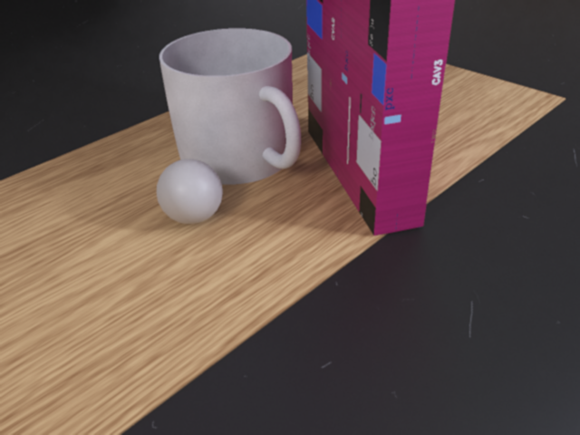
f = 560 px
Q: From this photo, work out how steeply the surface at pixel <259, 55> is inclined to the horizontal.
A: roughly 90 degrees
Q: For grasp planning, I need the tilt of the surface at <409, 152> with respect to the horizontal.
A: roughly 90 degrees
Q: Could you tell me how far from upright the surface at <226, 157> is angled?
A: roughly 3 degrees
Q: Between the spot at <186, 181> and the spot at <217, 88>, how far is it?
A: roughly 2.6 inches
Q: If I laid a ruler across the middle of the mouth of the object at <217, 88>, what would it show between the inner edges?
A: roughly 3.5 inches
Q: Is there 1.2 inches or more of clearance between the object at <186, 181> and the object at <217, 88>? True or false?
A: false
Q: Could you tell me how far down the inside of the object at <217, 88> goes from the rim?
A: roughly 3.1 inches
